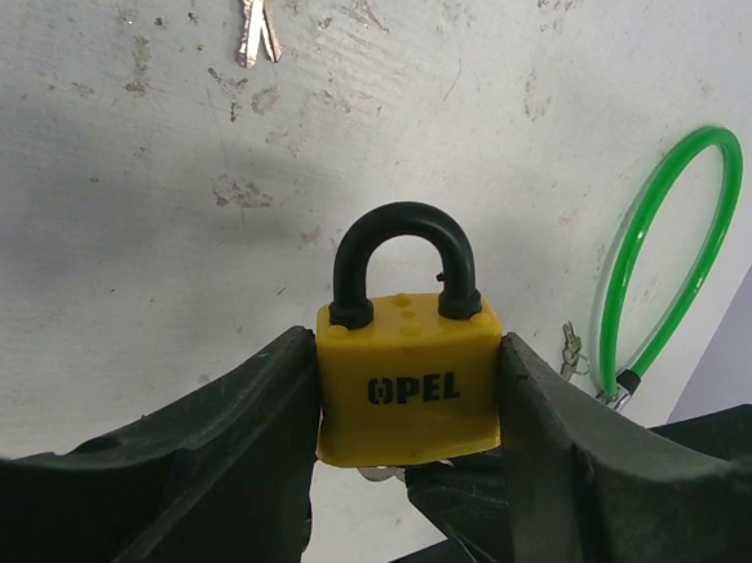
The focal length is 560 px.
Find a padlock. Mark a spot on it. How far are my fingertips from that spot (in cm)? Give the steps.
Where the fingertips would meet: pixel (406, 340), depth: about 14.9 cm
Padlock: pixel (407, 344), depth: about 12.6 cm
Forward = object depth - fingertip depth = 12.6 - 14.9 = -2.3 cm
Right of the fingertips: about 0.1 cm
Down from the fingertips: about -0.2 cm
Total distance = sqrt(forward^2 + right^2 + down^2) = sqrt((-2.3)^2 + 0.1^2 + (-0.2)^2) = 2.3 cm
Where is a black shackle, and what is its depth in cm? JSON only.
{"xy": [399, 218], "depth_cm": 12.5}
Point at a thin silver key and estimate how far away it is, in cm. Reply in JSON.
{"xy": [256, 10], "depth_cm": 16.6}
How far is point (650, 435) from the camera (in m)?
0.080
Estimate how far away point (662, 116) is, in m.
0.360
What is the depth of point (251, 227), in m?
0.199
